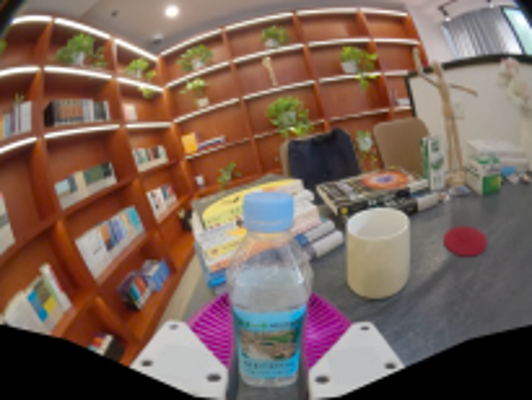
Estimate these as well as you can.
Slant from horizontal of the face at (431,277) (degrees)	0 degrees
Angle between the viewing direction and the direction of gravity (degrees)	73 degrees
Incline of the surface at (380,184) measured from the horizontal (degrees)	2 degrees
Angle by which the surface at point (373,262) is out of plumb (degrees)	3 degrees
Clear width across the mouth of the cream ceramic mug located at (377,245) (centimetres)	7.3 cm
